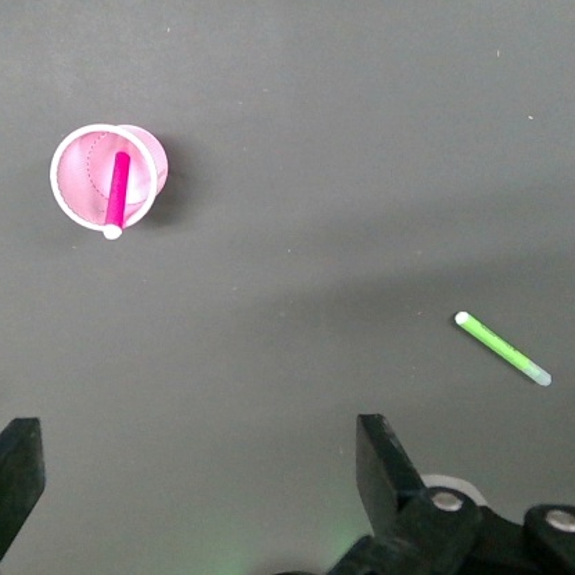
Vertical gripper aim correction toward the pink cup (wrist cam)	up
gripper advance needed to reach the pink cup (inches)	14.3
